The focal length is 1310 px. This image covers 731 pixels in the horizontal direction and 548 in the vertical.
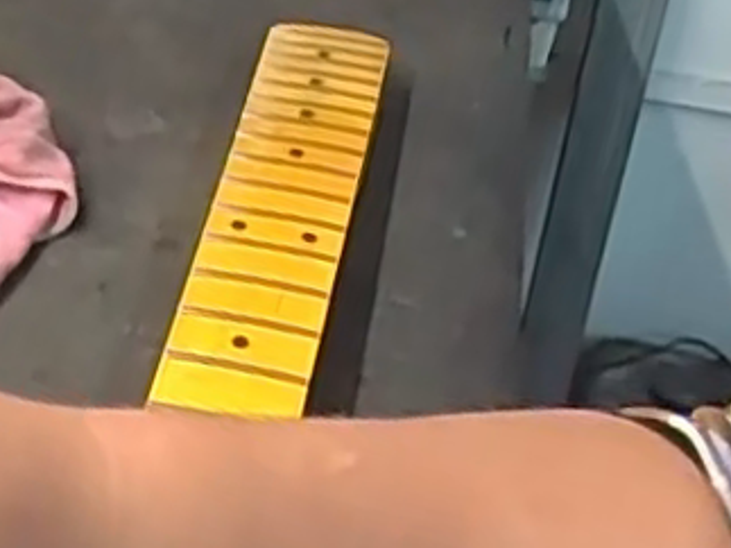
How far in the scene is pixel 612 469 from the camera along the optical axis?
0.381 m

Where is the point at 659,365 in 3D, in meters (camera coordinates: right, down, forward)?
(0.257, 0.078, 1.279)

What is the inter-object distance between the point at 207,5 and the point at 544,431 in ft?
1.207

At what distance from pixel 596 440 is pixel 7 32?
379 mm

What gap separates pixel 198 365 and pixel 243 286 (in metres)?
0.045

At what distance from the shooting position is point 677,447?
40.1 cm

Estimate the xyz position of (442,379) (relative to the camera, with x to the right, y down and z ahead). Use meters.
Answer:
(0.027, 0.038, 0.514)

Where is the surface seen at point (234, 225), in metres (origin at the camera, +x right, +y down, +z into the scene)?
(-0.049, -0.018, 0.495)

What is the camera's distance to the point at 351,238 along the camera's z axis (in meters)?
0.516

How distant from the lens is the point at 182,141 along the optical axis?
1.894ft

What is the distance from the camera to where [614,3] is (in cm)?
106.2

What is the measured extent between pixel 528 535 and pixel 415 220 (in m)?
0.224

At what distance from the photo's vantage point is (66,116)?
0.582 m

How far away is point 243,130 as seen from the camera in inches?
21.55

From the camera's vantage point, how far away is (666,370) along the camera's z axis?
127.8cm

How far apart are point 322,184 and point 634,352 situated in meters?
0.801

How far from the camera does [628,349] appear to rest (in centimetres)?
127.8
